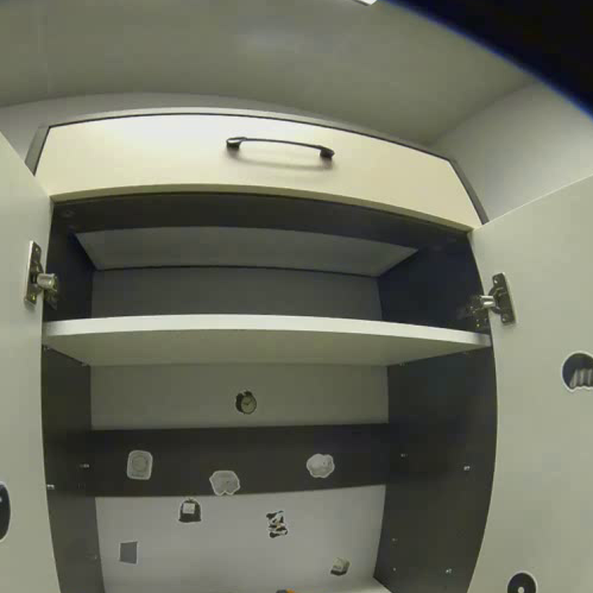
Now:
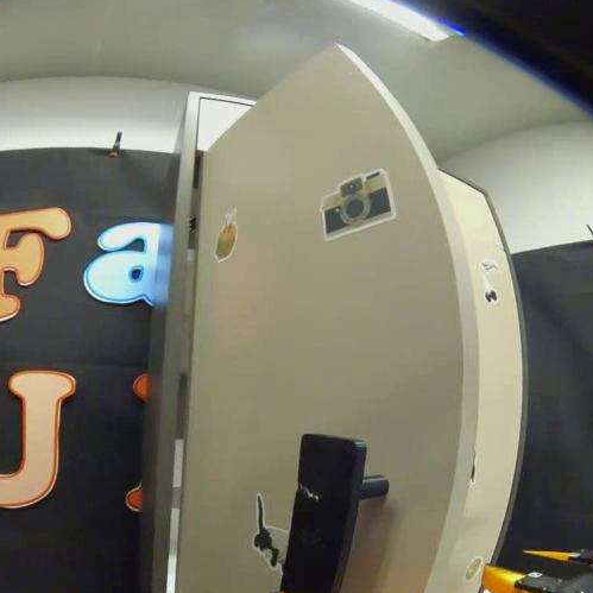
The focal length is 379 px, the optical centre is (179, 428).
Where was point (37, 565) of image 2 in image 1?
out of view
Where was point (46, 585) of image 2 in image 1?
out of view
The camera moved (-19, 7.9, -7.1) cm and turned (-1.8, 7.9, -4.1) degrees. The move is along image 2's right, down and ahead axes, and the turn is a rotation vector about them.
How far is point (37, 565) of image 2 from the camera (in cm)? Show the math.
Same point in image 1: out of view, so can't triangulate
Depth ≈ 67.9 cm
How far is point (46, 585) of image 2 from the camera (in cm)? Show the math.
Same point in image 1: out of view, so can't triangulate
Depth ≈ 68.6 cm
